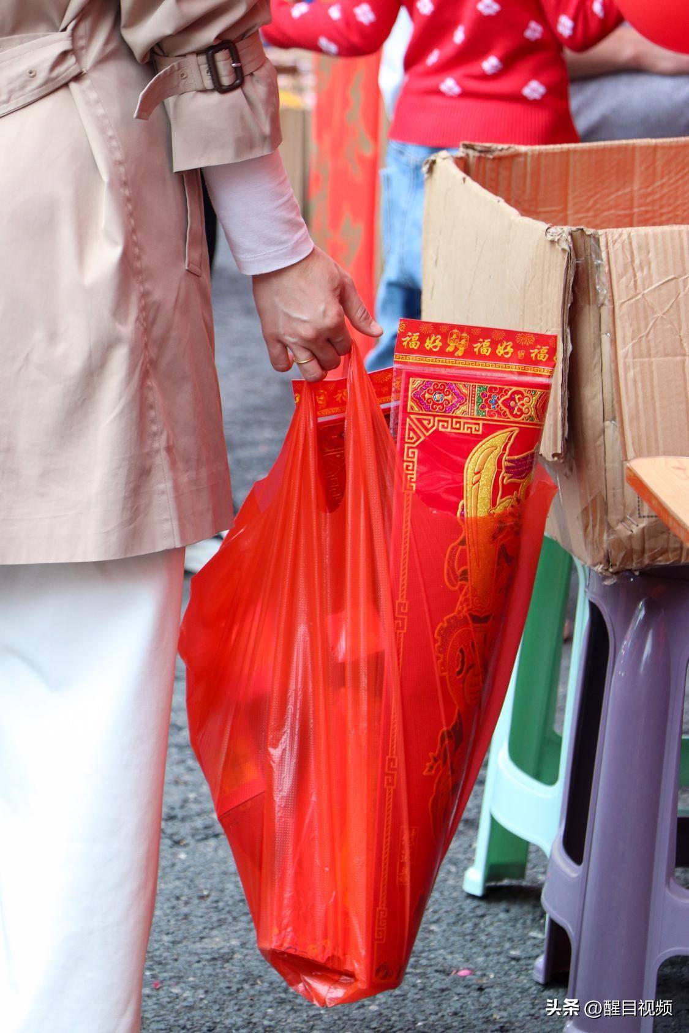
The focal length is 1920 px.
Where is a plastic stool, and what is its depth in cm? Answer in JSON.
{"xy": [529, 733], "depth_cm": 204.5}
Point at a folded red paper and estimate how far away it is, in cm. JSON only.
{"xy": [367, 649], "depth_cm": 158.3}
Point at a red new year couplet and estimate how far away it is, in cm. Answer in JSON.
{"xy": [346, 168], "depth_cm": 394.5}
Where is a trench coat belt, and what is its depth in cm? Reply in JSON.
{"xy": [199, 72], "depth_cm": 145.7}
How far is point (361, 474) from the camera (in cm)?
159.4
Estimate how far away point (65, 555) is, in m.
1.461
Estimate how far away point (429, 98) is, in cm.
254.9
